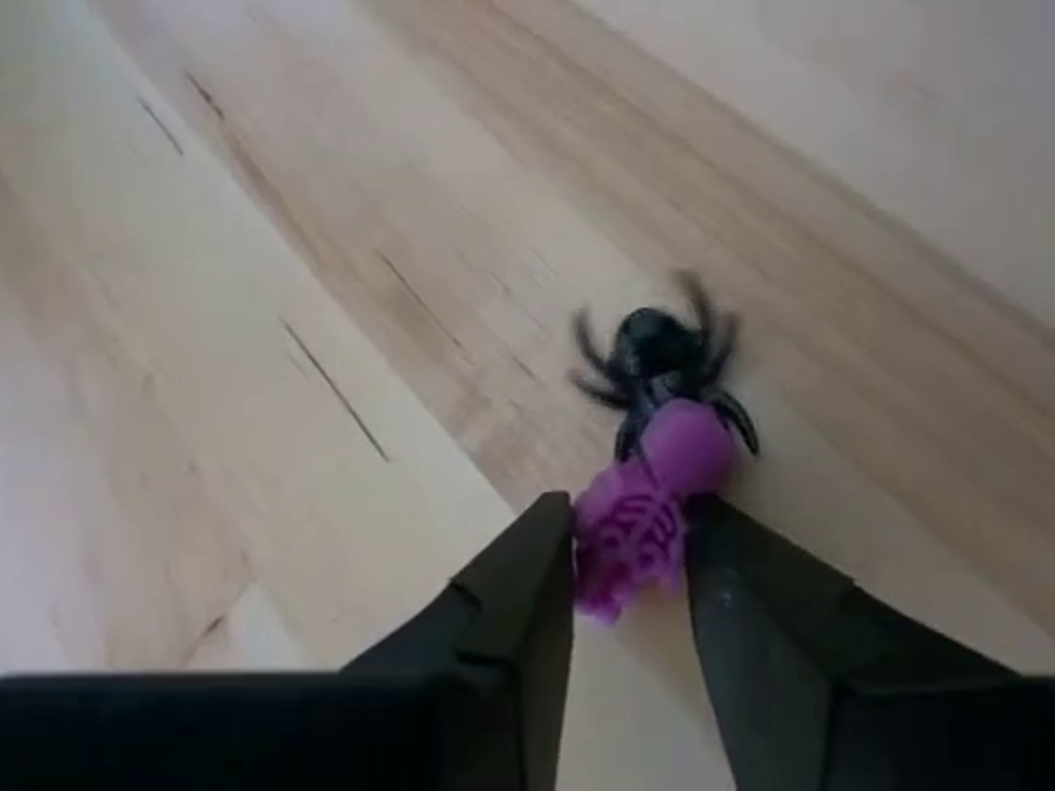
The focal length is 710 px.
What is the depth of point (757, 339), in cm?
11.2
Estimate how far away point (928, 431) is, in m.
0.102
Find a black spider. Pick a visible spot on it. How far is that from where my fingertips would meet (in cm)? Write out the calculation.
Where the fingertips would meet: at (632, 526), depth ≈ 11.0 cm
Black spider: at (664, 363), depth ≈ 11.1 cm
Forward = object depth − fingertip depth = 11.1 − 11.0 = 0.1 cm
Right of the fingertips ≈ 0.5 cm
Down from the fingertips ≈ -2.5 cm
Total distance = √(forward² + right² + down²) = √(0.1² + 0.5² + (-2.5)²) = 2.6 cm
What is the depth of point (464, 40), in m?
0.138
